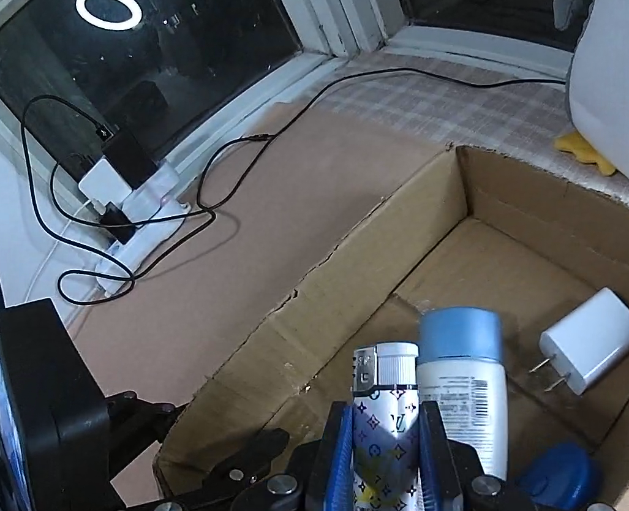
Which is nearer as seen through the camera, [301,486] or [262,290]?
[301,486]

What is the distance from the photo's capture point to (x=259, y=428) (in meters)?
0.214

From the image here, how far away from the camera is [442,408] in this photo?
15.2cm

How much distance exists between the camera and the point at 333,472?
0.254 ft

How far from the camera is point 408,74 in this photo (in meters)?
0.416

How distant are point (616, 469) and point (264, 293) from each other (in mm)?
253

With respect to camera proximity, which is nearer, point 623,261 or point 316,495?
point 316,495

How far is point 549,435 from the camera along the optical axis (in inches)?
5.66

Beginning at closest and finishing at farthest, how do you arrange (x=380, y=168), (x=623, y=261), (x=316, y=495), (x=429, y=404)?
(x=316, y=495), (x=429, y=404), (x=623, y=261), (x=380, y=168)

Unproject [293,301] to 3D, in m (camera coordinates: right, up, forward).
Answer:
(-0.011, -0.023, 0.192)

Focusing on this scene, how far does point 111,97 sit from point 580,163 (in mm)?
504

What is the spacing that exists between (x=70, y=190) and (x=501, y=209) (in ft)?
1.426

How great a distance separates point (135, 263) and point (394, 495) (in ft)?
1.214

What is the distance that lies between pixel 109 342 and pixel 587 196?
421mm

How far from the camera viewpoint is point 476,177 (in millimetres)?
220

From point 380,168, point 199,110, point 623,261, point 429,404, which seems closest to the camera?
point 429,404

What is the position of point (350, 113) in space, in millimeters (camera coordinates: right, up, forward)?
(35, 158, 399)

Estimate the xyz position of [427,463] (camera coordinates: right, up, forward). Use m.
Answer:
(0.026, -0.050, 0.078)

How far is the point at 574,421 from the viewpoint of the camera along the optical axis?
140 millimetres

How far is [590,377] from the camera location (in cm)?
13.1

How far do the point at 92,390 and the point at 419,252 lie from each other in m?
0.199

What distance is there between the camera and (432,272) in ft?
0.746
